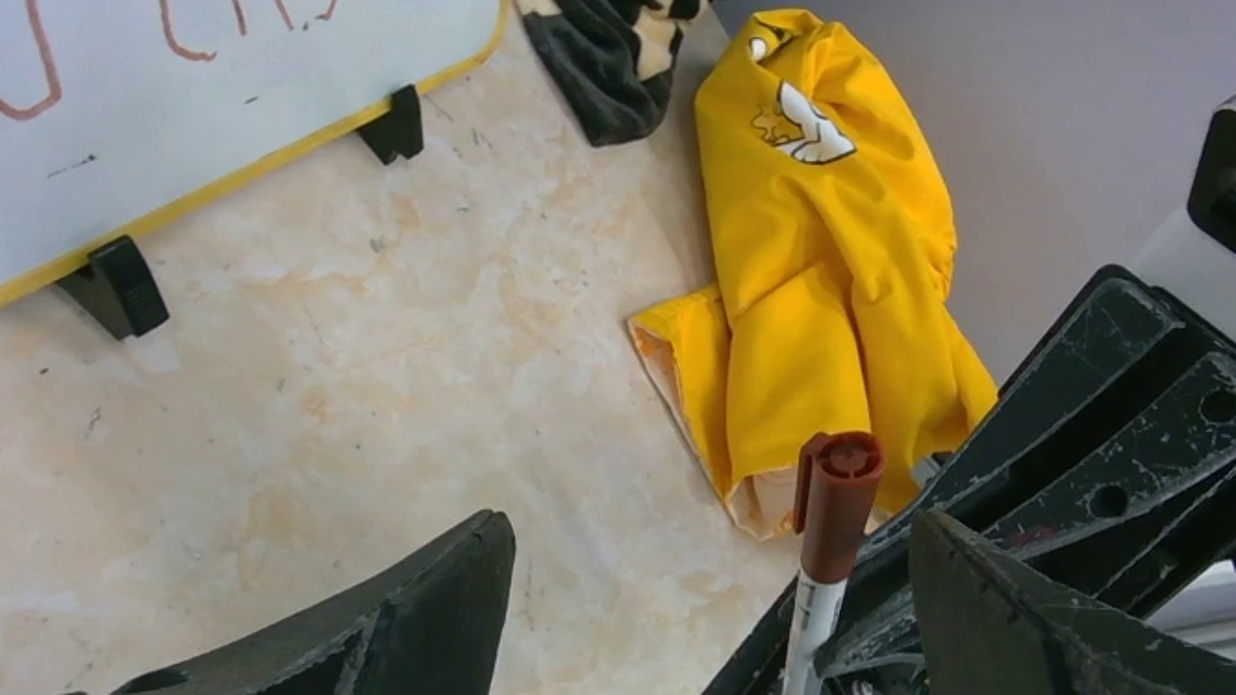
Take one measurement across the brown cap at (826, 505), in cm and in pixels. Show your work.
Actual size ≈ 1.4 cm
Edges: (796, 503), (870, 510)
Size in pixels = √((870 − 796)² + (510 − 503)²) = 74 px
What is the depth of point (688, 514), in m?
0.449
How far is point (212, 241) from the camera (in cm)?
30.3
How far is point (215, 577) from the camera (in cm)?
26.5
